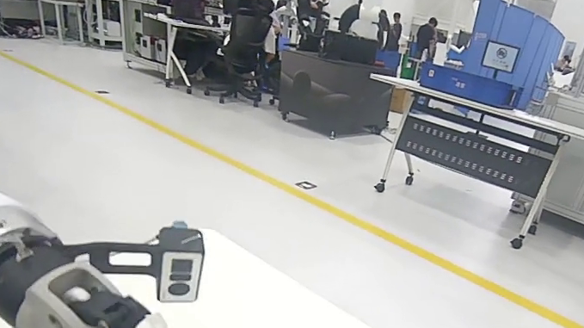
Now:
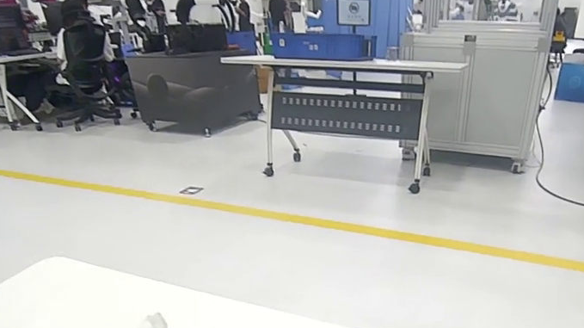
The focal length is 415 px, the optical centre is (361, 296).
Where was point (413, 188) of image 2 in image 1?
[515, 243]
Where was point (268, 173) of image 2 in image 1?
[379, 188]
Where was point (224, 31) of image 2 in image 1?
[375, 47]
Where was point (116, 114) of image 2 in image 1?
[257, 97]
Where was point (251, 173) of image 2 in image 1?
[363, 184]
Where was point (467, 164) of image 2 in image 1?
[576, 234]
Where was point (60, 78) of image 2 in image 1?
[219, 52]
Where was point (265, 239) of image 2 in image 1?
[359, 252]
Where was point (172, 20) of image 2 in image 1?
[333, 26]
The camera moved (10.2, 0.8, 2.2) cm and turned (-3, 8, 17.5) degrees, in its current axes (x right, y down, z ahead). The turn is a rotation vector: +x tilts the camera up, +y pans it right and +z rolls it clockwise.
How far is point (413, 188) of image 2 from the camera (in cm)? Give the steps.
In image 1: (515, 243)
Lens distortion: small
With the camera's turn undone = (515, 243) rotated by (3, -8, -17.5) degrees = (429, 189)
Shift in x = 429 - 413 = 16 px
Pixels from centre = 429 - 361 = 68 px
Depth = (focal length × move right - pixels from centre × move ahead) / shift = (415 × 10.2 - 68 × 2.2) / 16 = (4233 - 149.6) / 16 = 4083.4 / 16 = 255.2 cm
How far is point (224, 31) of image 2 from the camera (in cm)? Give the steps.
In image 1: (375, 47)
Lens distortion: too large to triangulate
Depth ≈ 370.5 cm
